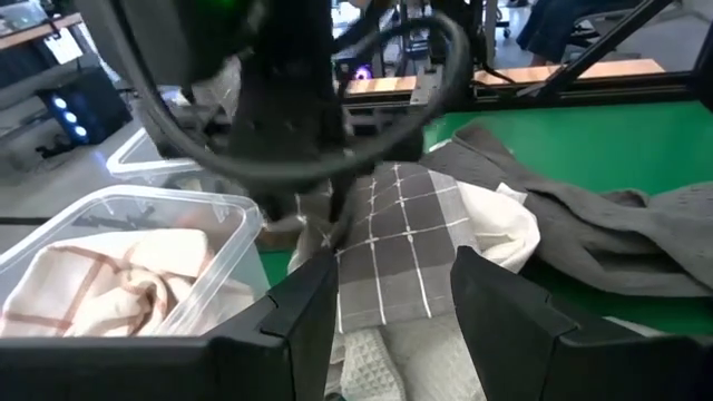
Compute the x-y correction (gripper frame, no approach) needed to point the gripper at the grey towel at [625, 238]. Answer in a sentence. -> Move the gripper 8.6 inches right and 3.1 inches down.
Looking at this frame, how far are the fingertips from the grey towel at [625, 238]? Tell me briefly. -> About 11.6 inches straight-line.
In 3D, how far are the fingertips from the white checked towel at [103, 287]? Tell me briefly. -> My estimate: 11.2 inches.
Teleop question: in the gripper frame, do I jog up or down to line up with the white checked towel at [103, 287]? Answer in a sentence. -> It's down in the gripper's frame.
